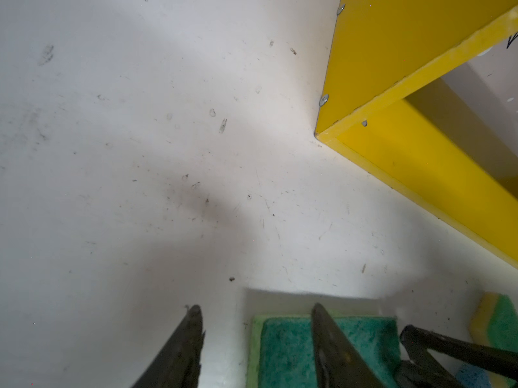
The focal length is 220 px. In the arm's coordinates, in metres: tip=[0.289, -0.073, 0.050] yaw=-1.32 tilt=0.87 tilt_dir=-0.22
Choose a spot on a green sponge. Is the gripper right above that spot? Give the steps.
Green sponge: at (281, 364)
Spot straight below the gripper: (224, 298)
Gap right in the picture: about 0.028 m
Gap up in the picture: about -0.031 m
Picture right, in the arm's axes = (cos(yaw), sin(yaw)) = (cos(-1.32), sin(-1.32)) = (0.248, -0.969)
Picture up, in the arm's axes = (-sin(yaw), cos(yaw)) = (0.969, 0.248)
Move = gap right * picture right + gap up * picture up = 0.028 * (0.248, -0.969) + (-0.031) * (0.969, 0.248) = (-0.023, -0.035) m
Target = tip + move = (0.289, -0.073) + (-0.023, -0.035) = (0.266, -0.108) m
Distance to move = sqrt((-0.023)^2 + (-0.035)^2) = 0.042 m
Lined up (within 0.02 m)? 0.042 >= 0.02, so no
